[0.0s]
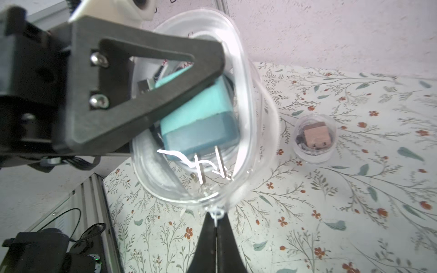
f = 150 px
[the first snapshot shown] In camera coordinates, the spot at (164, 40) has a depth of 3.1 in.
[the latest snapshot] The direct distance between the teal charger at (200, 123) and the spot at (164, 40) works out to 1.8 in.
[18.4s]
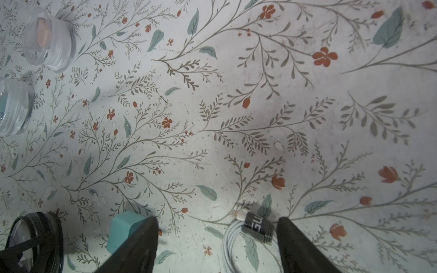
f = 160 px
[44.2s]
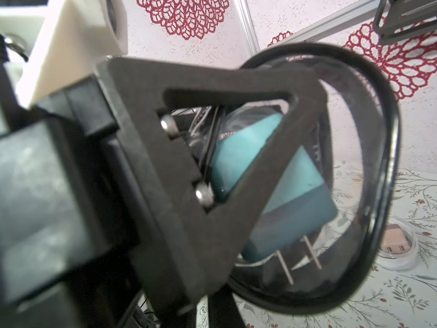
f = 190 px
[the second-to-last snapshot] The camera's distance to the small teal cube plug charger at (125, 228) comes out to 7.0 in.
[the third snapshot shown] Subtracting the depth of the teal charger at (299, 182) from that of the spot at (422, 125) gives 18.3 in.
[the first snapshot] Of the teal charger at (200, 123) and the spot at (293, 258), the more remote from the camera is the spot at (293, 258).
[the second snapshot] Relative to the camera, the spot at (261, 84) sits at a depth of 6.7 in.
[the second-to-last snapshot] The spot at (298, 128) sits 6.0 in from the camera.
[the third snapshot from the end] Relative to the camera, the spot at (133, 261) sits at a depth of 12.0 in.
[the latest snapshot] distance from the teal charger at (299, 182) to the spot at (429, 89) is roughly 25.6 in
